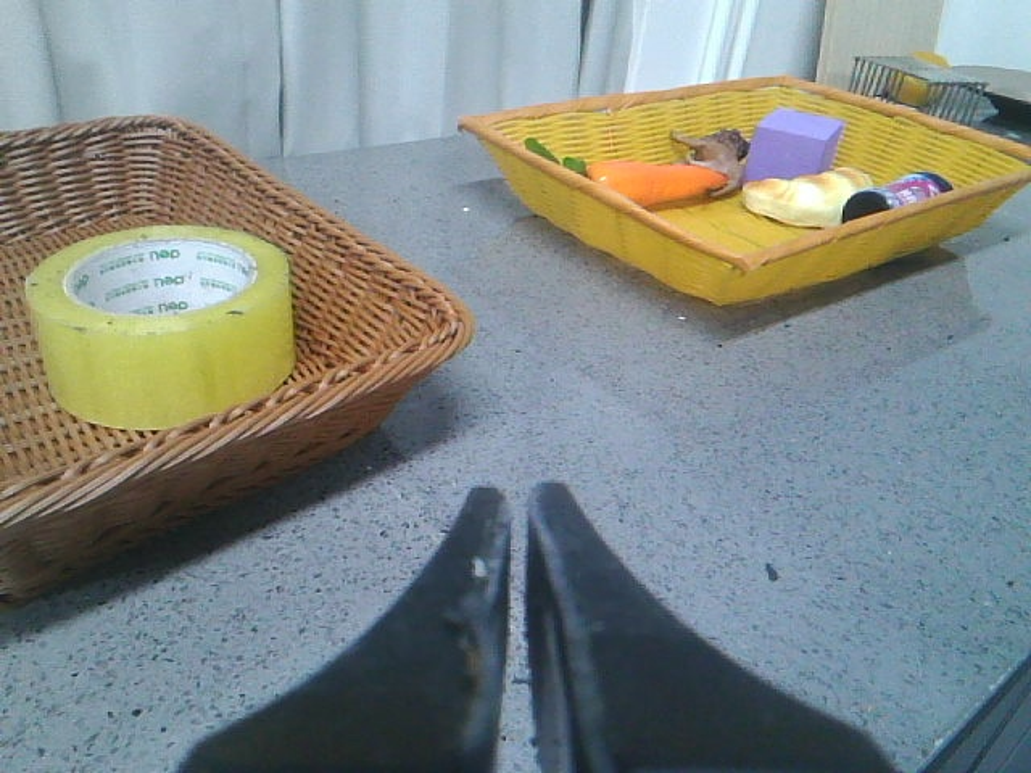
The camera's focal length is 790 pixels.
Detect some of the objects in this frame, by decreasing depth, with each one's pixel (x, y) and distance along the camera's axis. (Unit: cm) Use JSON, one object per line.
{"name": "metal wire rack", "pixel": [927, 87], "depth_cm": 94.0}
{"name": "brown toy", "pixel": [724, 150], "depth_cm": 70.5}
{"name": "purple cube", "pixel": [786, 144], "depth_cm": 67.0}
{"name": "yellow bread toy", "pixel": [817, 200], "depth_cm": 62.4}
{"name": "orange toy carrot", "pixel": [646, 184], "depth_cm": 61.0}
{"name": "purple can", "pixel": [907, 189], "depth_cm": 58.9}
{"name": "yellow basket", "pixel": [719, 252], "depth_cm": 45.0}
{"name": "yellow tape roll", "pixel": [158, 326], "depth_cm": 32.9}
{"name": "brown wicker basket", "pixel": [74, 495], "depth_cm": 24.6}

